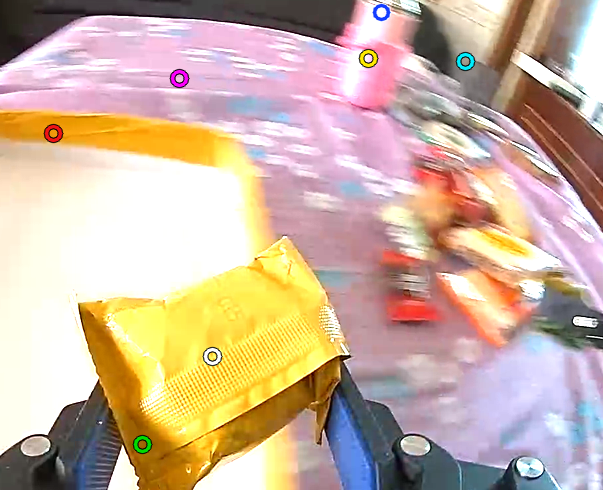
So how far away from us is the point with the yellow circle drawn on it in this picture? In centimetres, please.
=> 48.9
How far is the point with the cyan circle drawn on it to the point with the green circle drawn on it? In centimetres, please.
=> 210.6
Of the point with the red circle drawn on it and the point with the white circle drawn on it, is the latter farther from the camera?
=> nope
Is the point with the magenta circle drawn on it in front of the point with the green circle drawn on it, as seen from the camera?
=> nope
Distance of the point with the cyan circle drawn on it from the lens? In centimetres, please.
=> 175.7
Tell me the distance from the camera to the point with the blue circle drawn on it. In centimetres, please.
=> 45.4
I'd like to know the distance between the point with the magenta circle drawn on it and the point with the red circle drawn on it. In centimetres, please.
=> 22.8
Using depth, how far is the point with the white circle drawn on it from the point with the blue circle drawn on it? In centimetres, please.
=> 49.9
